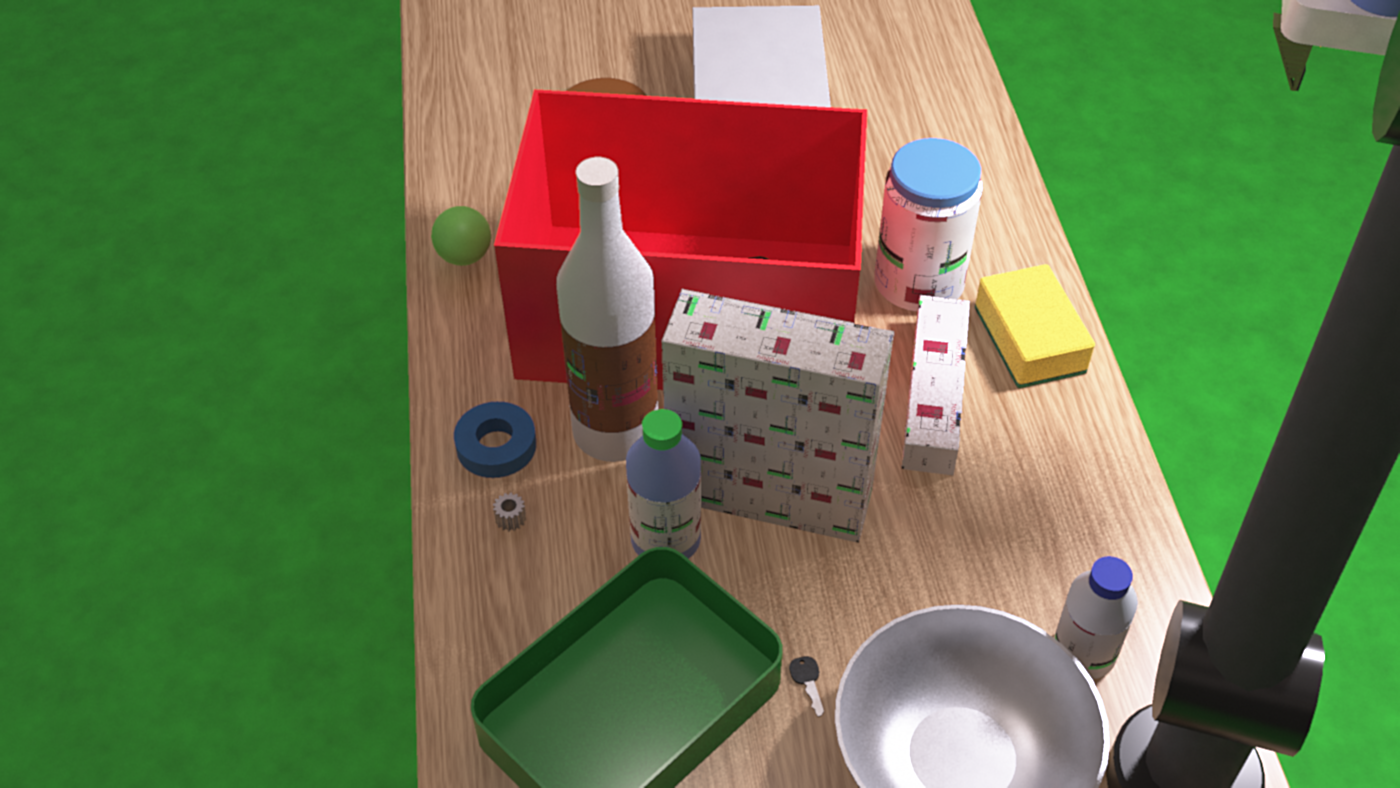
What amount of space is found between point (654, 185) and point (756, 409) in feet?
1.181

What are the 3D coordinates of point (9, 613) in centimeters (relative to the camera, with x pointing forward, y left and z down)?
(217.7, 96.1, 30.6)

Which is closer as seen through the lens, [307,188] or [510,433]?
[510,433]

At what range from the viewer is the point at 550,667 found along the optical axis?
1.220m

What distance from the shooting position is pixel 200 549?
2.245 meters

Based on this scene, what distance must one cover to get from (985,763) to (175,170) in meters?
2.072

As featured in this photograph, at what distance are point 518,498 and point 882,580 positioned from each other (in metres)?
0.308

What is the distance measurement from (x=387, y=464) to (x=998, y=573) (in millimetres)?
1281

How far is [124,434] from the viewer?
238.1 centimetres

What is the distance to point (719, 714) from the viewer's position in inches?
45.15

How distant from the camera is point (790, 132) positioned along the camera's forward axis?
1.415m

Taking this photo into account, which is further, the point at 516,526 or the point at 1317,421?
the point at 516,526

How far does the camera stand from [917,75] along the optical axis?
1687 mm

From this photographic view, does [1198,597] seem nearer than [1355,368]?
No

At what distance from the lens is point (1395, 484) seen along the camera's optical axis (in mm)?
2311

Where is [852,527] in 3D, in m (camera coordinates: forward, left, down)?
(1.283, -0.125, 0.109)

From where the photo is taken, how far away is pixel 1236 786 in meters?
1.120
